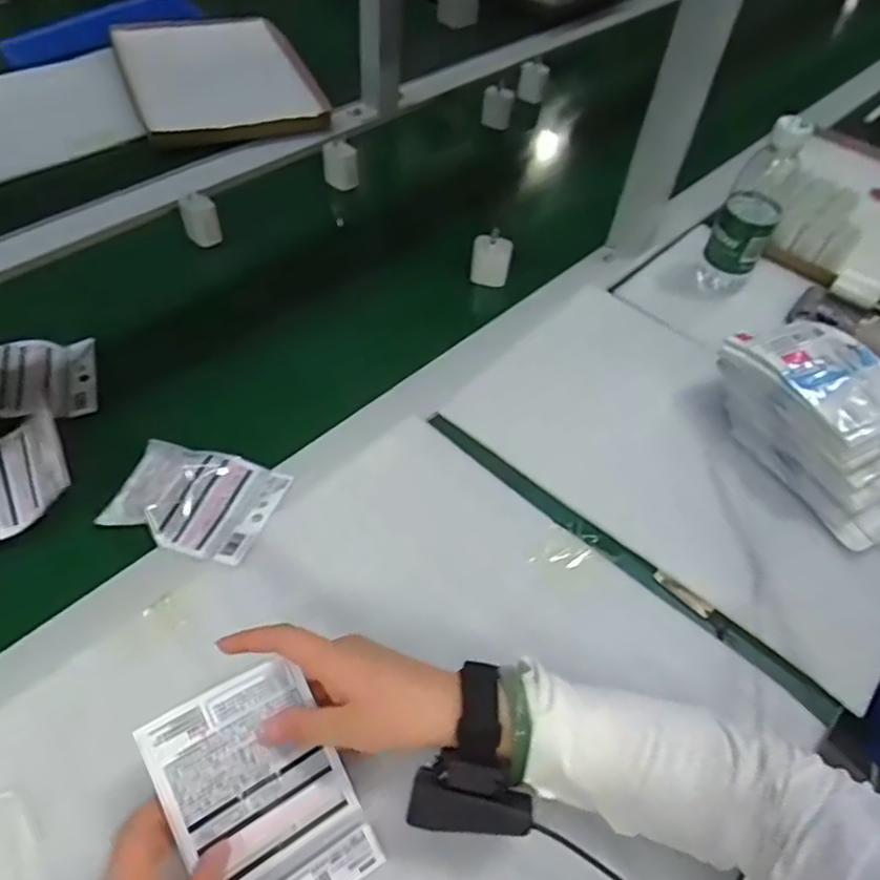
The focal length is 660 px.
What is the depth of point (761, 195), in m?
0.69
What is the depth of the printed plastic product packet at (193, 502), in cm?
54.9
